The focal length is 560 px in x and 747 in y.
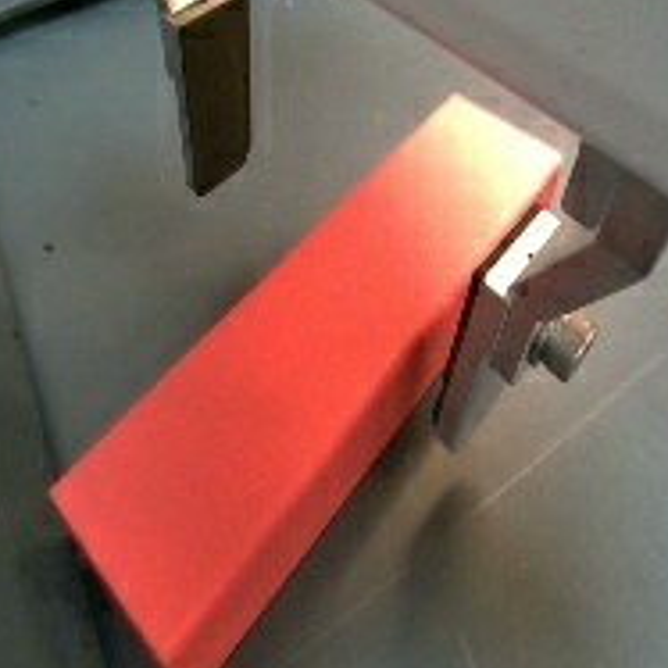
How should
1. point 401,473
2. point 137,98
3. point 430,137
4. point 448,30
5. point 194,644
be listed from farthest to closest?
1. point 137,98
2. point 430,137
3. point 401,473
4. point 194,644
5. point 448,30

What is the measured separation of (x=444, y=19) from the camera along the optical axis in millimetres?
68

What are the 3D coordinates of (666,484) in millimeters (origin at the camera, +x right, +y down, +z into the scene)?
(85, 29, 147)

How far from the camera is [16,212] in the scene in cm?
19.2

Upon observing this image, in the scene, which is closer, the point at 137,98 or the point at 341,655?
the point at 341,655

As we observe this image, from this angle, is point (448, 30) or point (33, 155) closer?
point (448, 30)

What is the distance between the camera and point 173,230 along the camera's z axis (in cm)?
18.9

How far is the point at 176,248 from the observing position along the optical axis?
0.185m

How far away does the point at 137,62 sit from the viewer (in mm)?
244

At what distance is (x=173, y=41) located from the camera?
0.136 meters

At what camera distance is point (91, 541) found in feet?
0.339

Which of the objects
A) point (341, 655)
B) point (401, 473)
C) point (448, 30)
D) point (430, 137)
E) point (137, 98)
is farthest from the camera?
point (137, 98)

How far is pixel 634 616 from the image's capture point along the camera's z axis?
5.08 inches

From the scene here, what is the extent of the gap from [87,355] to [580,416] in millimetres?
140

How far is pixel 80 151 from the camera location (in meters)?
0.210

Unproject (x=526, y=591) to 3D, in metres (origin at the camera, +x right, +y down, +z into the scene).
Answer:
(0.045, 0.045, 0.130)

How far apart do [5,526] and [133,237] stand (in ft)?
0.309

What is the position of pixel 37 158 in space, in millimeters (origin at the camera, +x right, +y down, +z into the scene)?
(-113, -50, 207)

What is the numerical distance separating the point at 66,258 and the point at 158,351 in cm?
4.7

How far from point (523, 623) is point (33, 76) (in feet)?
0.800

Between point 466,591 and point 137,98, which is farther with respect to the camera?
point 137,98

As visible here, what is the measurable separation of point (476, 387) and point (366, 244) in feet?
0.145

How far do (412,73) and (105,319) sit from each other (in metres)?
0.151
